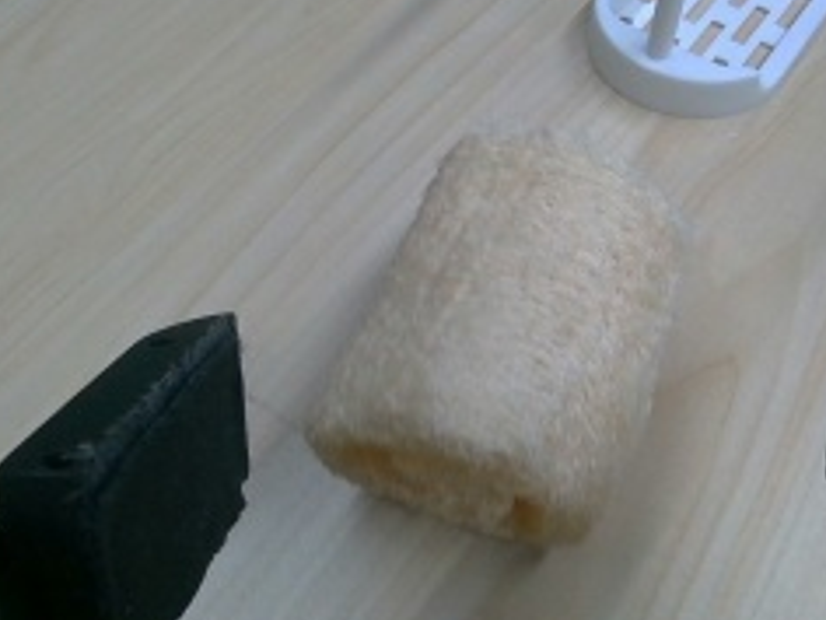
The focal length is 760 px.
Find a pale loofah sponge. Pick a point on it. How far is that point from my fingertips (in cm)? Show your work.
Where the fingertips would meet: at (541, 352), depth ≈ 11.2 cm
Pale loofah sponge: at (481, 418), depth ≈ 12.7 cm
Forward = object depth − fingertip depth = 12.7 − 11.2 = 1.5 cm
Right of the fingertips ≈ -0.9 cm
Down from the fingertips ≈ 1.2 cm
Total distance = √(forward² + right² + down²) = √(1.5² + (-0.9)² + 1.2²) = 2.1 cm
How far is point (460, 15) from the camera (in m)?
0.269
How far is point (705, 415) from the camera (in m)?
0.191
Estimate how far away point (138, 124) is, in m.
0.247
